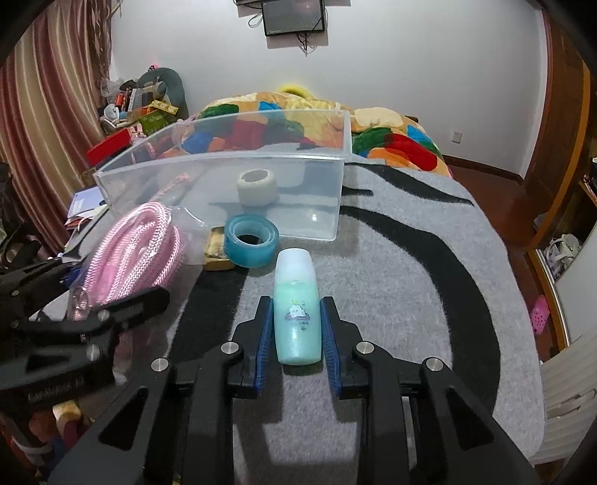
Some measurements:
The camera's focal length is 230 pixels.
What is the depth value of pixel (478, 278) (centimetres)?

Around 13.4 cm

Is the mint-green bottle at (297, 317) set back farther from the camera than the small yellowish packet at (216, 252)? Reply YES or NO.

NO

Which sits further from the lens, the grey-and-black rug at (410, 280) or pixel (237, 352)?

The grey-and-black rug at (410, 280)

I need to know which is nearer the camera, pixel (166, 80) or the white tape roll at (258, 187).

The white tape roll at (258, 187)

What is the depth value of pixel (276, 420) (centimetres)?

Around 8.8 cm

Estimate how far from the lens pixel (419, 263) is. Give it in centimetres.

Around 15.0 cm

